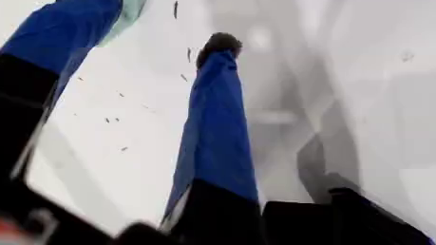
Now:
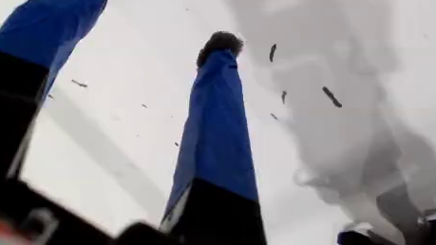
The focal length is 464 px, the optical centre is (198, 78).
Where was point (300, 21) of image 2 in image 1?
out of view
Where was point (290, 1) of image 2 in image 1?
out of view
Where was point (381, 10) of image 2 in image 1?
out of view
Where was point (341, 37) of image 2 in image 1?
out of view
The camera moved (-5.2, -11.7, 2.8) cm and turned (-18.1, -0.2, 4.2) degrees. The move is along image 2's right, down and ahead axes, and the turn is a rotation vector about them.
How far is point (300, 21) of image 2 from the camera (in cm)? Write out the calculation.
Match in image 1: out of view, so can't triangulate
Depth ~ 21.7 cm
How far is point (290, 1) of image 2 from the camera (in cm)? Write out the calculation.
Match in image 1: out of view, so can't triangulate
Depth ~ 21.2 cm
